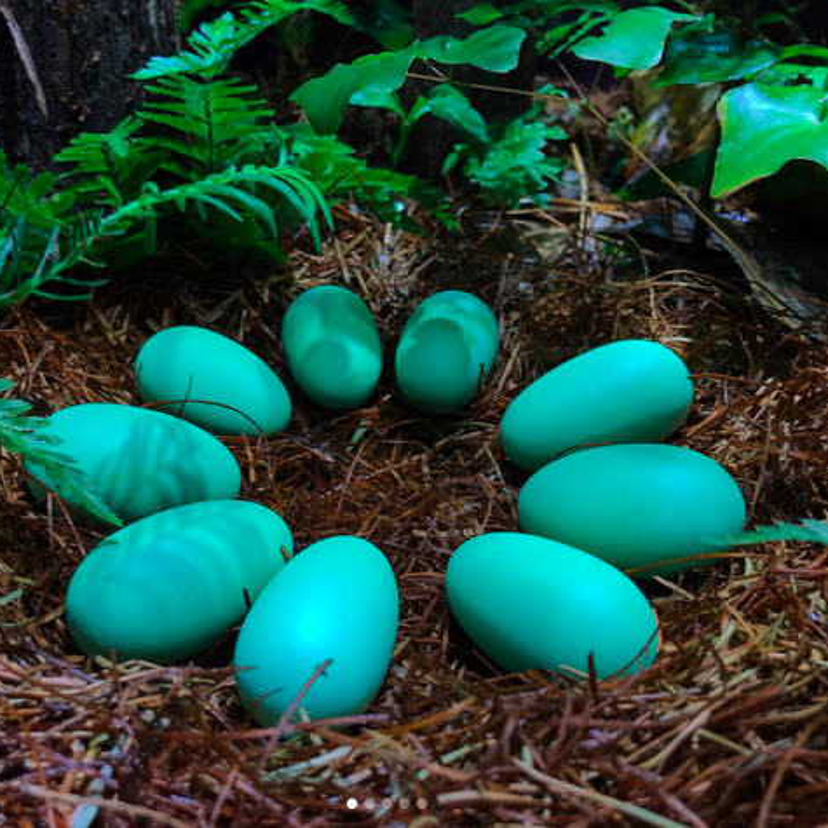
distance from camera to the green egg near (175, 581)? 65.4 centimetres
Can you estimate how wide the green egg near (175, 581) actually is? 8.0 centimetres
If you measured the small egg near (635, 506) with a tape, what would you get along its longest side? 13.4 centimetres
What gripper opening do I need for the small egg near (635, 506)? 7.4 centimetres
